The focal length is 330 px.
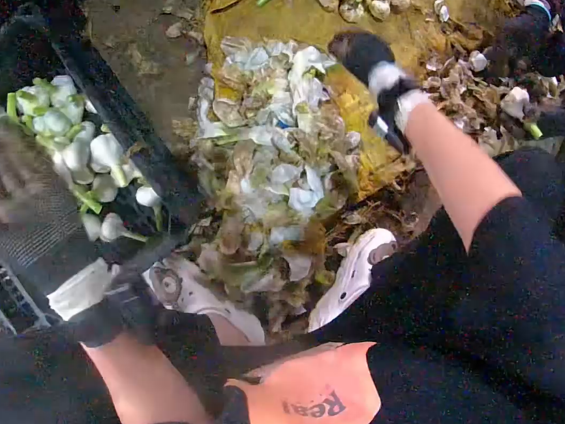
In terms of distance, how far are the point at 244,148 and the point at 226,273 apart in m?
0.231

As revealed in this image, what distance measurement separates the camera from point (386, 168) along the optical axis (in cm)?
66.1

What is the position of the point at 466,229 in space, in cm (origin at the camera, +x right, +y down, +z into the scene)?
(18.9, 2.0, 29.9)

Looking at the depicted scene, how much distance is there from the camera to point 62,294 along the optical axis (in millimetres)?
224

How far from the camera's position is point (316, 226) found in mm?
627

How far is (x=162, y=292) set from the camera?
22.37 inches

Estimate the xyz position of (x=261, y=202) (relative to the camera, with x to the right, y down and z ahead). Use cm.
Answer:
(-3.6, -1.6, 56.4)

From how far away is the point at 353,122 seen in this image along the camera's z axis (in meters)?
0.629

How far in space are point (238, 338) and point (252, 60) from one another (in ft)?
1.667

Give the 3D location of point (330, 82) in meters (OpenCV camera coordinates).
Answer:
(0.100, -0.248, 0.605)

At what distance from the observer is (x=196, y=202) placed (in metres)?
0.579

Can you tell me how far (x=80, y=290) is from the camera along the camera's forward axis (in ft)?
0.752

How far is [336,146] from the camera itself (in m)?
0.630

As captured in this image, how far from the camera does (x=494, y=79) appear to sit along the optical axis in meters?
0.640
